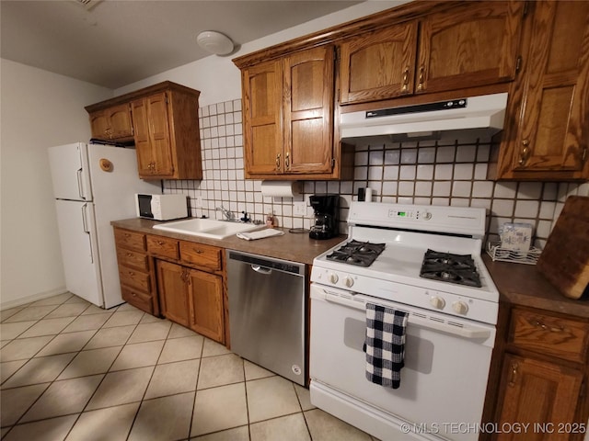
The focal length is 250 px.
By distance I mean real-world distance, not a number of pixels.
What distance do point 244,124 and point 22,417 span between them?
227 centimetres

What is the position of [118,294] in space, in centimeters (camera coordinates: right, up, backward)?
(-191, -80, -267)

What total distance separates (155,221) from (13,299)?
5.86ft

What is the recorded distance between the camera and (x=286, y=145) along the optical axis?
173cm

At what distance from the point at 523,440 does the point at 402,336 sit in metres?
0.66

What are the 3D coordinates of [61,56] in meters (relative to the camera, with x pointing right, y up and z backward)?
(-2.27, 1.60, -2.40)

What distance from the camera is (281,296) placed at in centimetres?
152

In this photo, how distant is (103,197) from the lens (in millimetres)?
2477

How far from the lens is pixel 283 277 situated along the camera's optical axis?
4.87 ft

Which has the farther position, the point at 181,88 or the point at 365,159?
the point at 181,88

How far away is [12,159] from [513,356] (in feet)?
14.1

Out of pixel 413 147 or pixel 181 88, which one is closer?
pixel 413 147

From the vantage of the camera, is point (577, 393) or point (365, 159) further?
point (365, 159)

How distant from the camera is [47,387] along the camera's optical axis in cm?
163

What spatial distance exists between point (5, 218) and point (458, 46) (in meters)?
4.12

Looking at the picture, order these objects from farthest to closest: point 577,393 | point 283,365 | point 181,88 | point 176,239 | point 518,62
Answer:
1. point 181,88
2. point 176,239
3. point 283,365
4. point 518,62
5. point 577,393

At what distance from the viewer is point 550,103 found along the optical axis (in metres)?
1.09

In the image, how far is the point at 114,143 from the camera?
2865 millimetres

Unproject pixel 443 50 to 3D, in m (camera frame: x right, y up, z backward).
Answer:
(0.74, 0.85, -1.23)

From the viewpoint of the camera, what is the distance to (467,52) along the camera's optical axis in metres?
1.19

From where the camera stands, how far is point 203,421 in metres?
1.39

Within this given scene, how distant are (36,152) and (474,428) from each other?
168 inches

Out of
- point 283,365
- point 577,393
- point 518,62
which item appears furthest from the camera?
point 283,365
